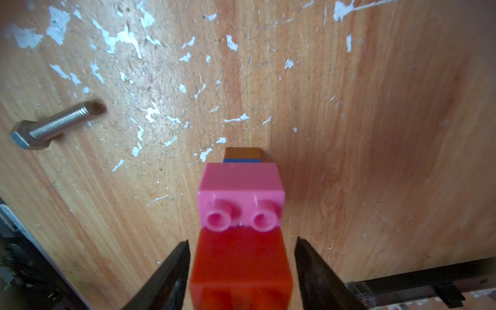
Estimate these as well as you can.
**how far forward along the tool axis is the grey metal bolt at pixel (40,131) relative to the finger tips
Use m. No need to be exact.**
0.07 m

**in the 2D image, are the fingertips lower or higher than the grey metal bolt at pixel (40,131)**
lower

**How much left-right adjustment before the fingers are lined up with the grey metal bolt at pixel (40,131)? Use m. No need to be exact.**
left by 0.17 m

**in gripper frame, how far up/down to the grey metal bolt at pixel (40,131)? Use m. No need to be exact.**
up by 0.04 m

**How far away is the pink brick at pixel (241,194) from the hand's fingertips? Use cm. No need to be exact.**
5 cm

